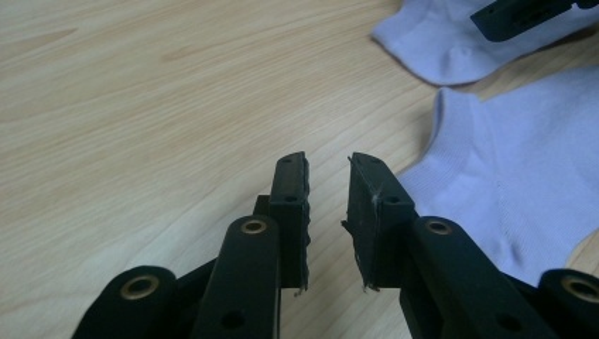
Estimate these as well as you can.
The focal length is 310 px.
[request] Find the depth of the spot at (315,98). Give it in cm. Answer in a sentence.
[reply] The spot at (315,98) has a depth from the camera of 17.1 cm.
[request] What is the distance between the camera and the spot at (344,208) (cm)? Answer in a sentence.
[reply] The distance from the camera to the spot at (344,208) comes out to 14.0 cm.
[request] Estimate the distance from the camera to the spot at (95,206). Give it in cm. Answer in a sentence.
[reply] The spot at (95,206) sits 13.4 cm from the camera.
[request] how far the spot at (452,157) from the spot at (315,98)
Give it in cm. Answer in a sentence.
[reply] In the real scene, the spot at (452,157) and the spot at (315,98) are separated by 7.7 cm, point to point.
